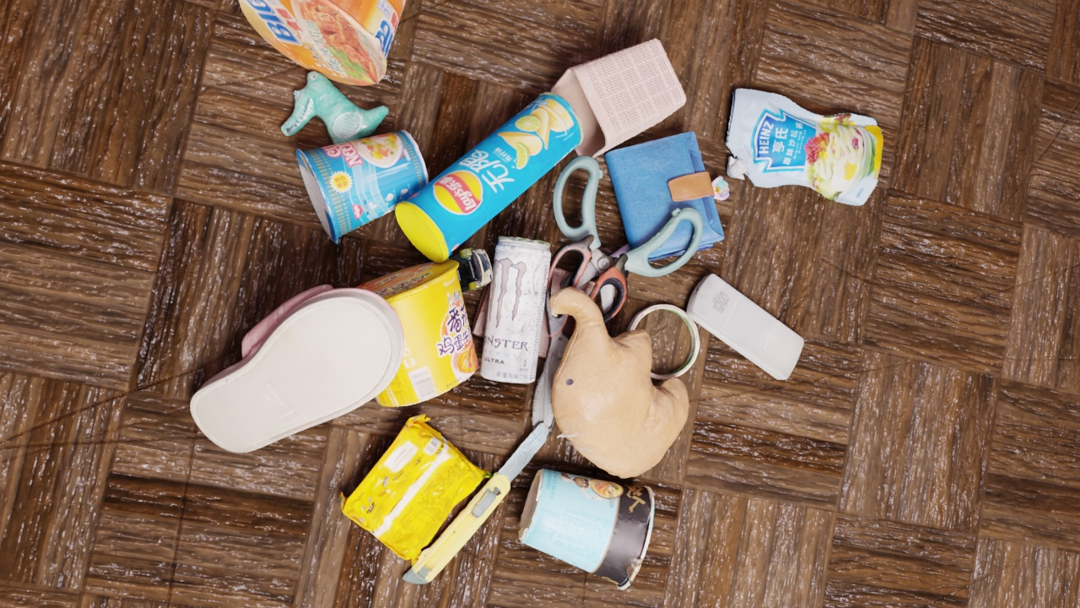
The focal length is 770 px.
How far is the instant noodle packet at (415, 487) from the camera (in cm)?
80.5
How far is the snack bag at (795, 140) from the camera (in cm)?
91.6
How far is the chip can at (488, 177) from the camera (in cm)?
79.9
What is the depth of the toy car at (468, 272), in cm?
80.2
